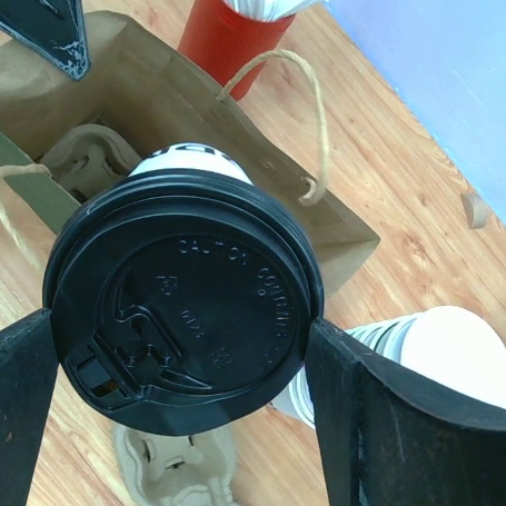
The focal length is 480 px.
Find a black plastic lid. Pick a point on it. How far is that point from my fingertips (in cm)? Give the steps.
Where the fingertips would meet: pixel (180, 322), depth ≈ 14.9 cm
Black plastic lid: pixel (182, 283), depth ≈ 13.3 cm
Ahead = object depth − fingertip depth = 13.3 − 14.9 = -1.6 cm
Right of the fingertips ≈ 0.1 cm
Down from the fingertips ≈ -1.3 cm
Straight-line distance = √(ahead² + right² + down²) = √((-1.6)² + 0.1² + (-1.3)²) = 2.1 cm
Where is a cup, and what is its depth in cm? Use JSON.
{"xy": [226, 38], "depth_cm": 49.7}
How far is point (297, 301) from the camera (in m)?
0.13
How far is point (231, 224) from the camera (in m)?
0.13
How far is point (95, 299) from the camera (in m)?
0.13
